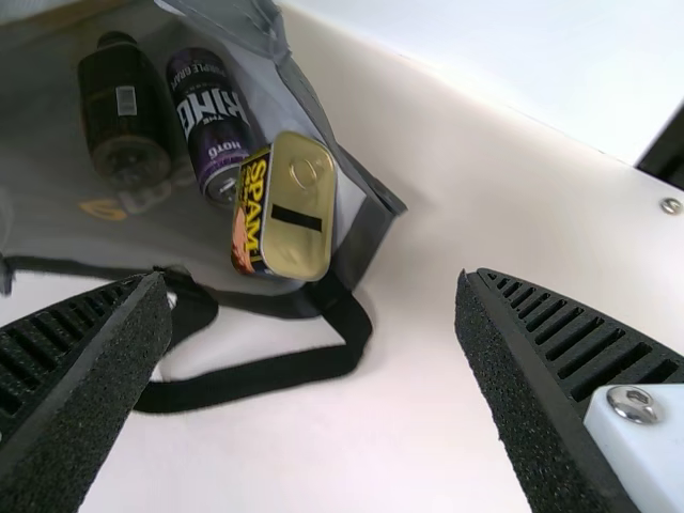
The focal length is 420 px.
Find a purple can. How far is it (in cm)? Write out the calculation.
Location: (211, 123)
Edges: (185, 133), (246, 114)
Size in pixels = sqrt((246 - 185)^2 + (133 - 114)^2) = 64 px
Real size ≈ 5.1 cm
Depth = focal length * real size / size in pixels = 420 * 5.1 / 64 = 33.5 cm
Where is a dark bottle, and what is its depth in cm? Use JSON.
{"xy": [125, 108], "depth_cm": 34.8}
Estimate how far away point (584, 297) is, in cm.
28.9
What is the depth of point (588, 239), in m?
0.308
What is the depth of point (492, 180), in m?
0.340
